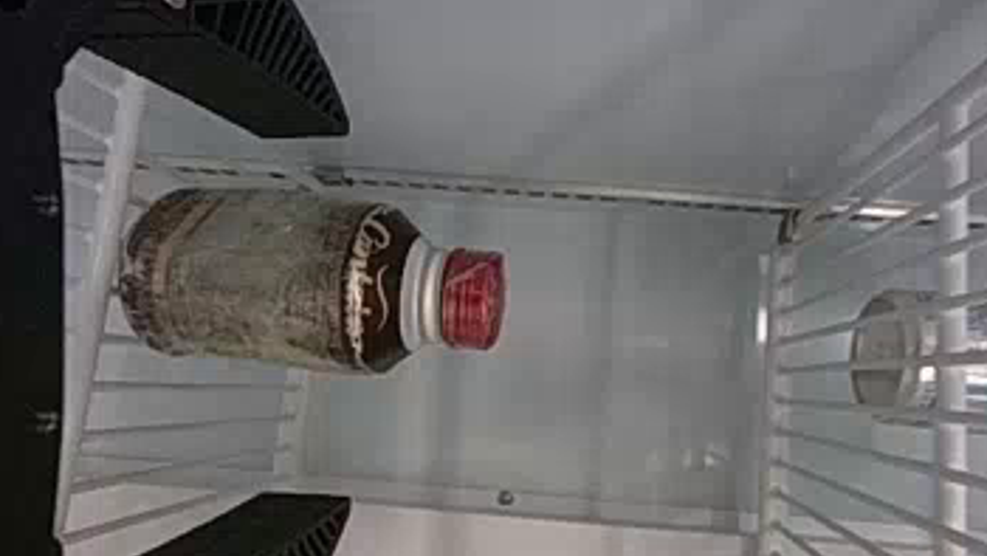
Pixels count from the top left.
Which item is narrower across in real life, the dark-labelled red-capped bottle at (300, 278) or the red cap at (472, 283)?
the red cap
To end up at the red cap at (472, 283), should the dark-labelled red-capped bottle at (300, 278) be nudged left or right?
right
